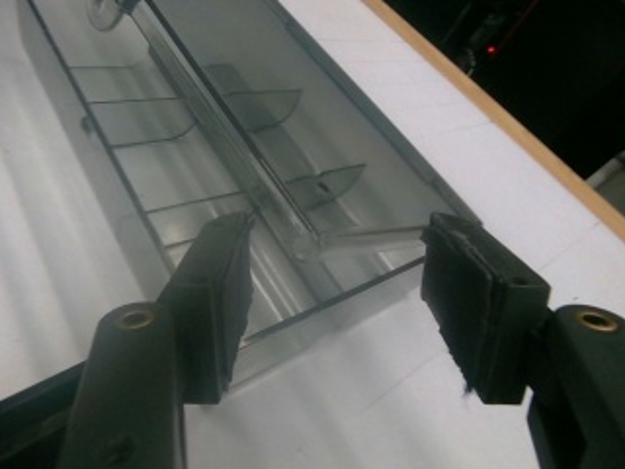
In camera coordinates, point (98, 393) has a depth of 0.053 meters.
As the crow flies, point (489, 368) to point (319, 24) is 0.360 meters.
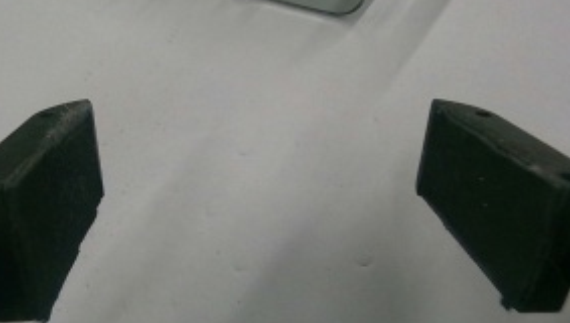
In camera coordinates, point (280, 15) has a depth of 0.182 meters.
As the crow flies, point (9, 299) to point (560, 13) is 0.171 meters.
